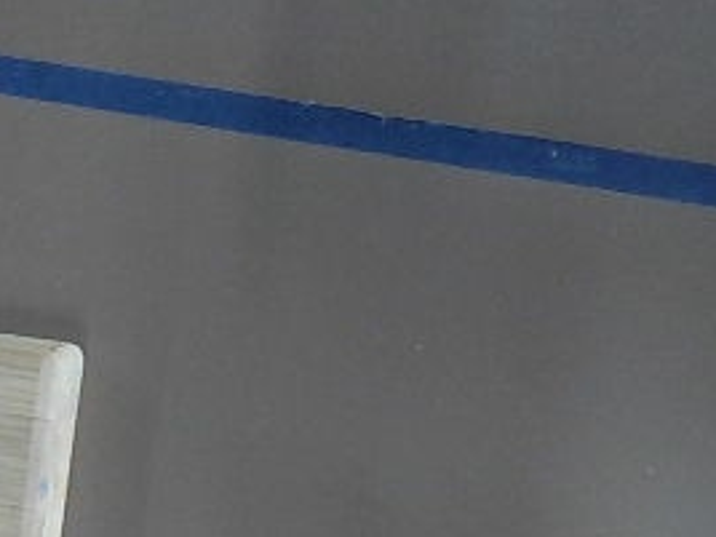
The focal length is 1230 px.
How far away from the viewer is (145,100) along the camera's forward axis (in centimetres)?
31.9

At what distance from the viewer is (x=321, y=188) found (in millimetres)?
312

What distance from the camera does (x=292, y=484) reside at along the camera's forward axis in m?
0.313

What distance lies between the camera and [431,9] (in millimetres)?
308

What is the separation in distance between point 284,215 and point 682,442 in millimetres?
113

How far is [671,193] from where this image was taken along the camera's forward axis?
0.298 m

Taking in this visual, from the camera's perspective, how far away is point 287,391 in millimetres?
313

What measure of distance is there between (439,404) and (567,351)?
3.4cm

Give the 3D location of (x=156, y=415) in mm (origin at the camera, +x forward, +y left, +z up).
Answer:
(319, 52, -38)

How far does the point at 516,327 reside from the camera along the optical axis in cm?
30.4

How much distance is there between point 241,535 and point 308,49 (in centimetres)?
12.5

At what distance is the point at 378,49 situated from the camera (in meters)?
0.310

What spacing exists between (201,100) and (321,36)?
3.5 cm

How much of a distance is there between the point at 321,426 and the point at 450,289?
0.156 feet

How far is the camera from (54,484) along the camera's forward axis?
31.4 cm

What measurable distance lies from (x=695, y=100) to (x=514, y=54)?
45 mm

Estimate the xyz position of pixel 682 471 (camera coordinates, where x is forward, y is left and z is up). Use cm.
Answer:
(29.8, -7.9, -4.9)

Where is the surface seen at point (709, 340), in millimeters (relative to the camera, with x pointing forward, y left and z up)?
(297, -85, -17)
